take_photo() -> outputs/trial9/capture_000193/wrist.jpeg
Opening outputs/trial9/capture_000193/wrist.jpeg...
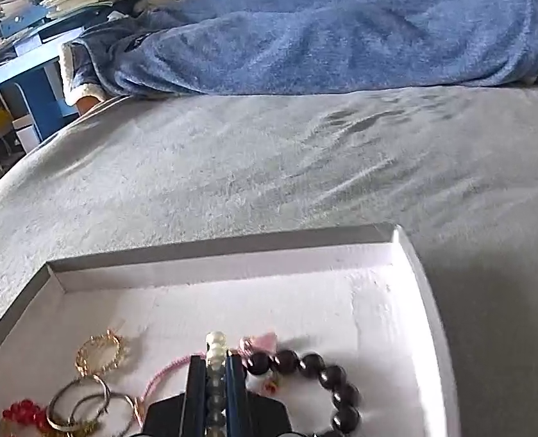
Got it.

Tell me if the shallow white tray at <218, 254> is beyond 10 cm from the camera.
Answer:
yes
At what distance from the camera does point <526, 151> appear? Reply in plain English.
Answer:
In camera coordinates, point <526, 151> has a depth of 41.7 cm.
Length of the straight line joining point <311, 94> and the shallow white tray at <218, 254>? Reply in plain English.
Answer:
The actual distance between point <311, 94> and the shallow white tray at <218, 254> is close to 60.2 cm.
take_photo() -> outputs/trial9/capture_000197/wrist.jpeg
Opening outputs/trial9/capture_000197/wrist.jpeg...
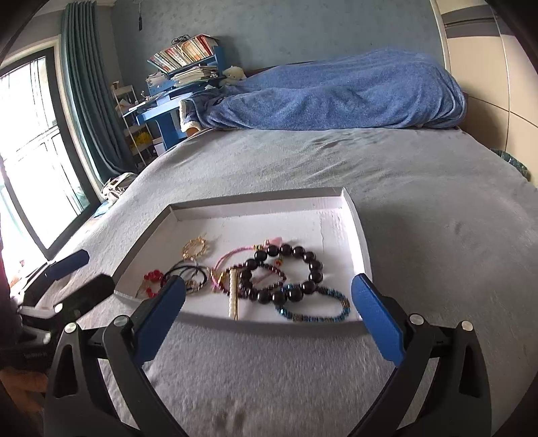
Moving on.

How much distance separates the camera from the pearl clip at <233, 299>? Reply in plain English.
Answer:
From the lens, the pearl clip at <233, 299> is about 19.4 cm away.
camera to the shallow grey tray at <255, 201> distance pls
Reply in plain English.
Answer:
The shallow grey tray at <255, 201> is at a depth of 30.3 cm.
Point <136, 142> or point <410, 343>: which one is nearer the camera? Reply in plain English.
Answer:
The nearer to the camera, of point <136, 142> and point <410, 343>, is point <410, 343>.
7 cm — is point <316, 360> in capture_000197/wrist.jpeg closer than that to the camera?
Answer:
no
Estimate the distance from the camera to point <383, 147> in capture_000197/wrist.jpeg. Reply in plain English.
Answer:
The picture puts point <383, 147> in capture_000197/wrist.jpeg at a depth of 47.1 cm.
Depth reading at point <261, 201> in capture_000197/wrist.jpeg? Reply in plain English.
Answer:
The range from the camera to point <261, 201> in capture_000197/wrist.jpeg is 30.2 cm.
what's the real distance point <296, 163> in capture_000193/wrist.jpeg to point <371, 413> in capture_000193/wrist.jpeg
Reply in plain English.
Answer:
The estimated distance from point <371, 413> in capture_000193/wrist.jpeg to point <296, 163> in capture_000193/wrist.jpeg is 32.8 cm.
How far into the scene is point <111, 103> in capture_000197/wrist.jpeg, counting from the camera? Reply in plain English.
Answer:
As far as I can tell, point <111, 103> in capture_000197/wrist.jpeg is 135.1 cm from the camera.
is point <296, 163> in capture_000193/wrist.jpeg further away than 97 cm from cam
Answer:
no
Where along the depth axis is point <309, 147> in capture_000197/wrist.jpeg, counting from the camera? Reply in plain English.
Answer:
Point <309, 147> in capture_000197/wrist.jpeg is at a depth of 53.4 cm.
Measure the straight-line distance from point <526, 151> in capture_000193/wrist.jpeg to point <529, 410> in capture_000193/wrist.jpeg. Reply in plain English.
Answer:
The straight-line distance between point <526, 151> in capture_000193/wrist.jpeg and point <529, 410> in capture_000193/wrist.jpeg is 36.6 cm.
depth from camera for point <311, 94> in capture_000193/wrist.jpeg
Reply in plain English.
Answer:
Measured from the camera, point <311, 94> in capture_000193/wrist.jpeg is 79.7 cm away.
